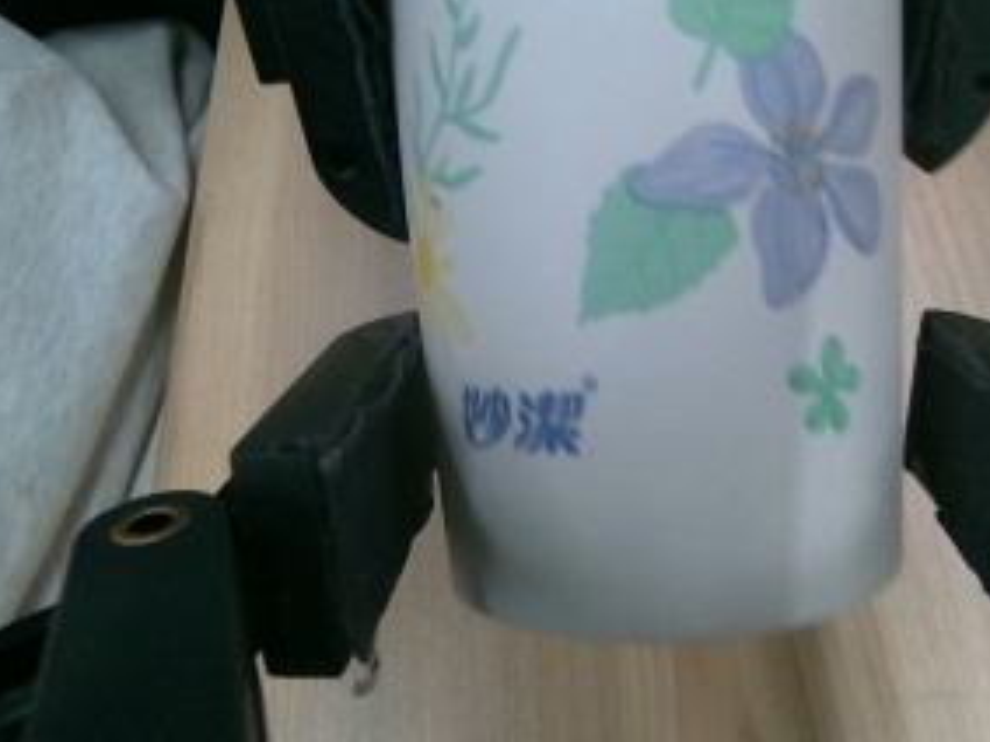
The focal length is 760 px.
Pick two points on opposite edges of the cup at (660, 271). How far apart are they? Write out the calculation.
Physical size ≈ 4.7 cm
Endpoints: (414, 271), (897, 271)
Apparent size = 897 - 414 = 483 px
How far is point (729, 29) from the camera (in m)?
0.061
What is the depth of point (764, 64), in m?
0.062
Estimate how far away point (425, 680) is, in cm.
14.9
